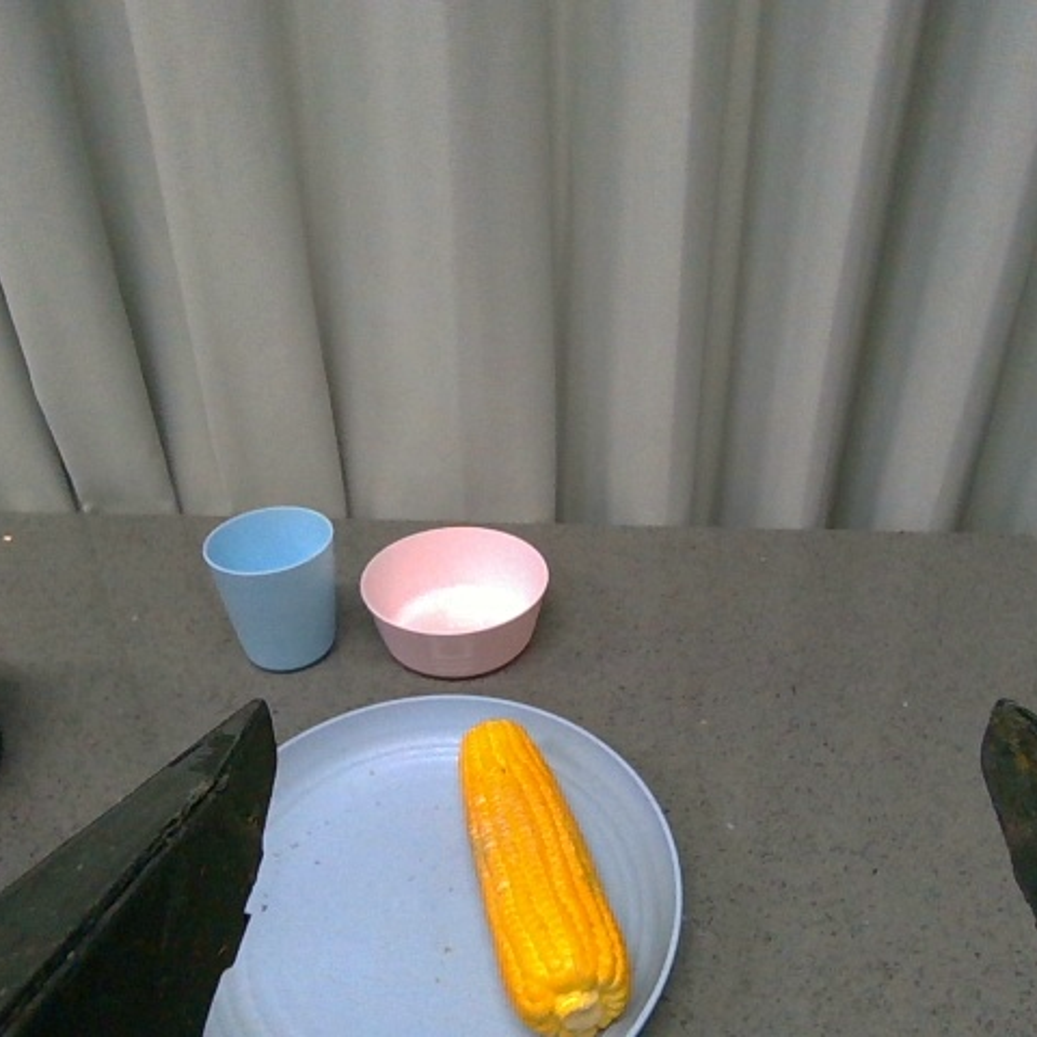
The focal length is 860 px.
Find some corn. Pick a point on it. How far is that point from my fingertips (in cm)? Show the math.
Where the fingertips would meet: pixel (608, 722), depth ~ 10.0 cm
Corn: pixel (556, 938), depth ~ 32.8 cm
Forward = object depth - fingertip depth = 32.8 - 10.0 = 22.8 cm
Right of the fingertips ~ -0.2 cm
Down from the fingertips ~ 13.4 cm
Straight-line distance = sqrt(forward**2 + right**2 + down**2) = sqrt(22.8**2 + (-0.2)**2 + 13.4**2) = 26.4 cm
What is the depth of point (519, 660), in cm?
54.9
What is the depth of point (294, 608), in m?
0.514
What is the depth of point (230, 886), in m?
0.087
